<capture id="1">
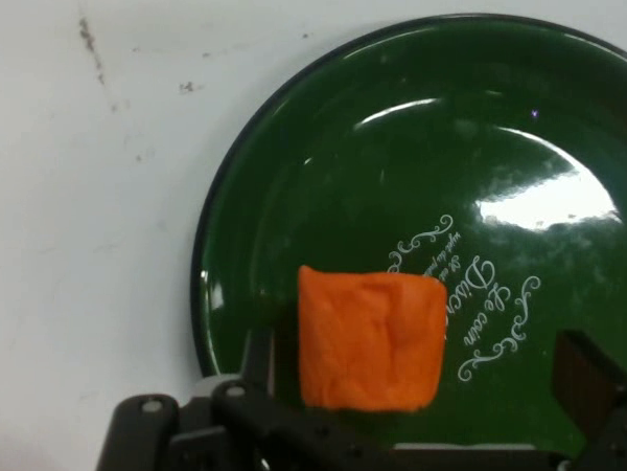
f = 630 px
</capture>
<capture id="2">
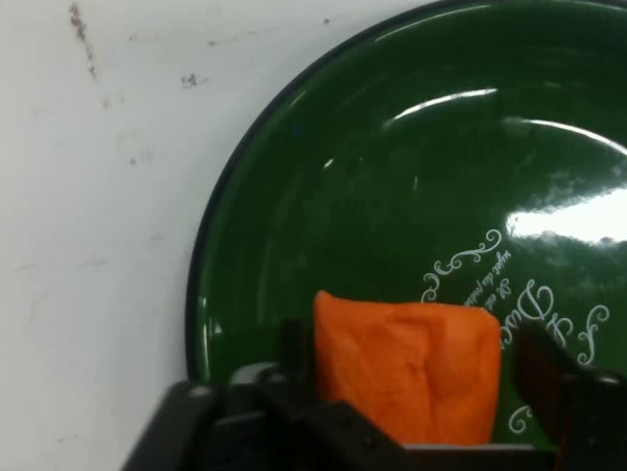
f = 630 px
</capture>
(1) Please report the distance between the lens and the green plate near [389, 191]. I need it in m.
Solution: 0.236 m
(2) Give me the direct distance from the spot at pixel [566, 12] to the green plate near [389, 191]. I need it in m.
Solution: 0.086 m
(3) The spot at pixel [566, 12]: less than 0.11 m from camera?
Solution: no
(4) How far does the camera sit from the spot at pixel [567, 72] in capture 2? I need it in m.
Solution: 0.233 m
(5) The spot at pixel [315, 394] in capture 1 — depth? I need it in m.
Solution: 0.222 m
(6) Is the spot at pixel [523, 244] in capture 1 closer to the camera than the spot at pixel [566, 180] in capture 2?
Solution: no
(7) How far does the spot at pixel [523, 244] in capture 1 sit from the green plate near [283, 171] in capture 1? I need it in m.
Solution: 0.107 m
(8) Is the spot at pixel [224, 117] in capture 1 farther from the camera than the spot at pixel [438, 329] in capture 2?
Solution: yes
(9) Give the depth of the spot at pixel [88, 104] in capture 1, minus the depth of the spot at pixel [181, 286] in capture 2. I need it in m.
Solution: 0.061 m
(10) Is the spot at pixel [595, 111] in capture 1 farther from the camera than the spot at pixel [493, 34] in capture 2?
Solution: yes
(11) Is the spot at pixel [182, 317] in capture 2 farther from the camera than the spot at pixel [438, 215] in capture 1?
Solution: no
